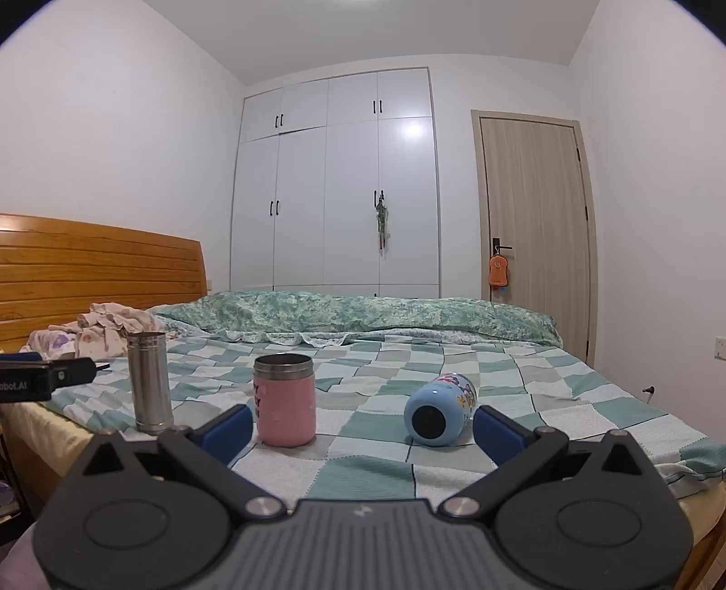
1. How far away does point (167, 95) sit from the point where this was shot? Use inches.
64.4 inches
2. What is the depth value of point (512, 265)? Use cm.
226.8 centimeters
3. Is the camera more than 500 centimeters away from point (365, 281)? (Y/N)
N
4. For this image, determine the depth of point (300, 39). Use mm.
1977 millimeters
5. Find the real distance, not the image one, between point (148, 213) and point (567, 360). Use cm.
232.9 centimeters
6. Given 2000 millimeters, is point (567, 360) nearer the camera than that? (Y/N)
Y
